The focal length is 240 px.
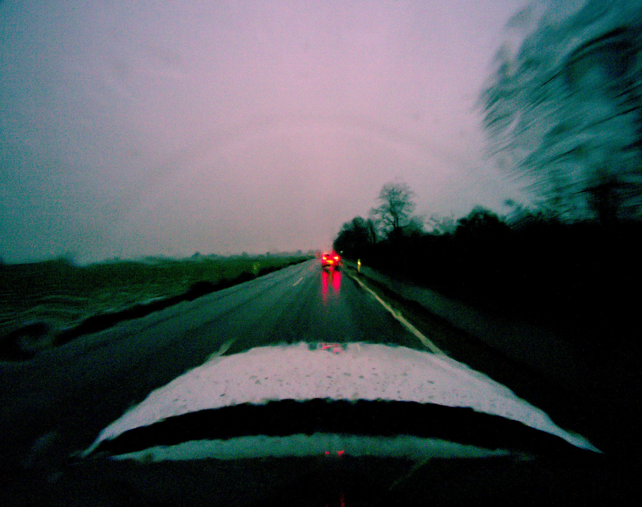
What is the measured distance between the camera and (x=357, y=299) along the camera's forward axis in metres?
7.94

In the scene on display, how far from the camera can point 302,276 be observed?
15.8m

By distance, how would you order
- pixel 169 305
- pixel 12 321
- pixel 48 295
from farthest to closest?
1. pixel 48 295
2. pixel 12 321
3. pixel 169 305

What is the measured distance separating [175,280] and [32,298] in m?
11.5

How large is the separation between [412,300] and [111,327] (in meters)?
8.82

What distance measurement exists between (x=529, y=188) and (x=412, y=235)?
26676mm

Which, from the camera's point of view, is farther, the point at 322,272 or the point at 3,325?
the point at 322,272

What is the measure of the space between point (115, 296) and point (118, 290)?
5.13 meters

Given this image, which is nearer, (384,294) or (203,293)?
(384,294)

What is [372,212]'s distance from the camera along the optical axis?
3899cm

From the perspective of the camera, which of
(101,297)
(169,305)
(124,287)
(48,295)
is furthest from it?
(124,287)

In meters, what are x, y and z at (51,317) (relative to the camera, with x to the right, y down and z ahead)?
(-12.14, 2.88, 10.65)

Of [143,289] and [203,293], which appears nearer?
[203,293]

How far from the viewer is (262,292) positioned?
9.59m

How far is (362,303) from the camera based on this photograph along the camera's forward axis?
714 cm

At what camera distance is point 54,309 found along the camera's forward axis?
42.2ft

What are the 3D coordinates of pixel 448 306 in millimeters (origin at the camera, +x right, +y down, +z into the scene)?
(3887, 1694, 7604)

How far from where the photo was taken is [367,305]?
22.2 feet

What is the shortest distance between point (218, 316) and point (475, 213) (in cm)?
5488

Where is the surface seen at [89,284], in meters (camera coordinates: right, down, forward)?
(-27.94, 3.75, 28.44)

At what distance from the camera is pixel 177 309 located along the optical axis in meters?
7.92

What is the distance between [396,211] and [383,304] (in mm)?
32763

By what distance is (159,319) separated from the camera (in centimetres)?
656
